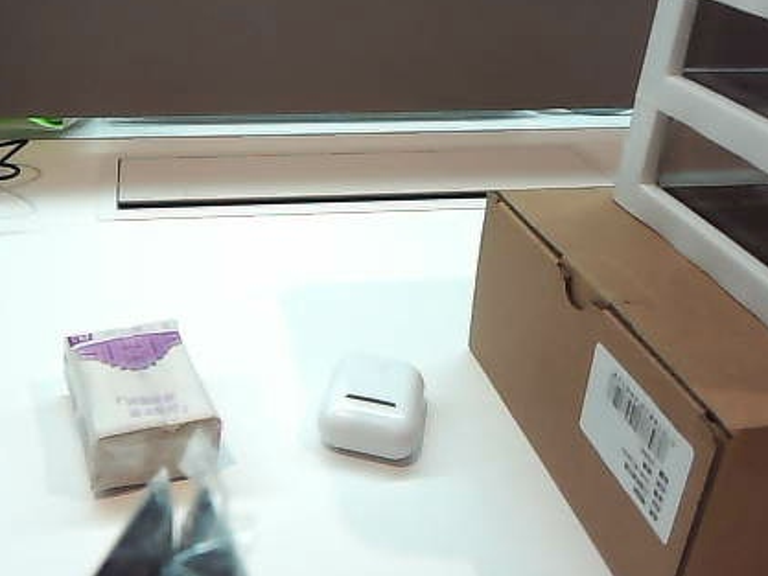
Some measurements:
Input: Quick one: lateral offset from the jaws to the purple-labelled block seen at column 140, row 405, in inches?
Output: Roughly 1.6 in to the left for the purple-labelled block seen at column 140, row 405.
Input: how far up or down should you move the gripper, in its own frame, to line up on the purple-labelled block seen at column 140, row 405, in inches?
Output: The TCP, moving up or down in the end effector's frame to center on the purple-labelled block seen at column 140, row 405, needs to go 6.4 in down.
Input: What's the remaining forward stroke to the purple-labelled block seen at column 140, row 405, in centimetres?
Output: 18.7 cm.
